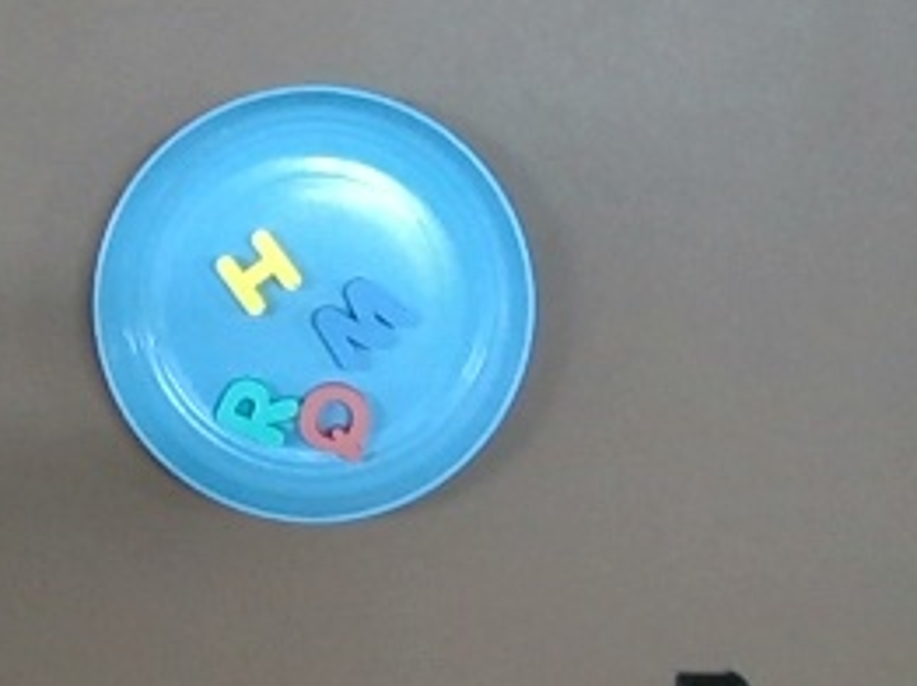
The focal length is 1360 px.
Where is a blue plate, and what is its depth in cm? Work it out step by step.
Pixel: (316, 264)
Edge pixels: (96, 304), (533, 304)
Size in the image = 533 - 96 = 437 px
True size ≈ 19.6 cm
Distance from the camera = focal length * true size / size in the image = 1360 * 19.6 / 437 = 61.0 cm
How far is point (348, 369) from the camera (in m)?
0.62
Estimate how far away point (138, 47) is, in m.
0.63
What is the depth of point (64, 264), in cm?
63.0
